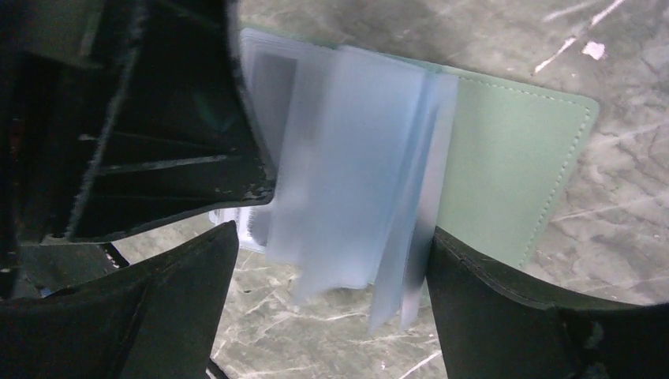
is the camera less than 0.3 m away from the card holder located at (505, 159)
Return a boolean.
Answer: True
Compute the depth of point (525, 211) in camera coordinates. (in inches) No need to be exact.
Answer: 6 in.
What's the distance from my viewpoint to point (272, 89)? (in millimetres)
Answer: 147 mm.
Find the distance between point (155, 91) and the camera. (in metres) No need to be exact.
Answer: 0.08 m.
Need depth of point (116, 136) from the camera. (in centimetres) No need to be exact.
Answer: 8 cm.
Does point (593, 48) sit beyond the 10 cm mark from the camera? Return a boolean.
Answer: True
